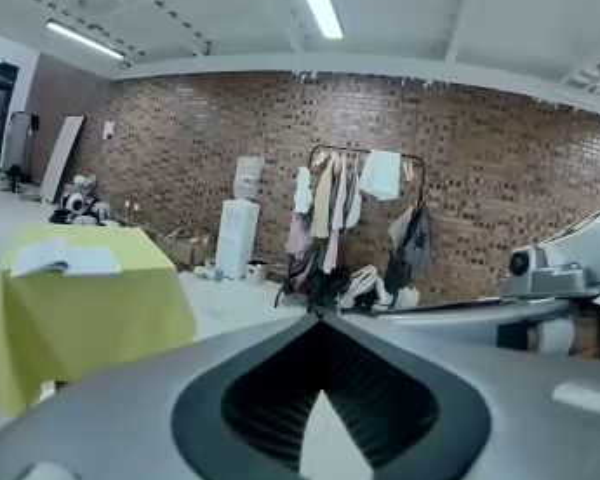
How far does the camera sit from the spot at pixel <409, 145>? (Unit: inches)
That's 95.1 in.
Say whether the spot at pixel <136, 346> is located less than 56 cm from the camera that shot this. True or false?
false
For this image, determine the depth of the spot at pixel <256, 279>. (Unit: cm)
Roughly 288.4 cm.
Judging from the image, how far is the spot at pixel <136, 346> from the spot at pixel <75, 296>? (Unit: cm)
It comes to 33.8 cm.
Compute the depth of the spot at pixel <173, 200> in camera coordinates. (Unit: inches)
Maybe 135.3 in.
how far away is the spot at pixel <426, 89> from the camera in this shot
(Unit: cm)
About 225.8 cm from the camera.
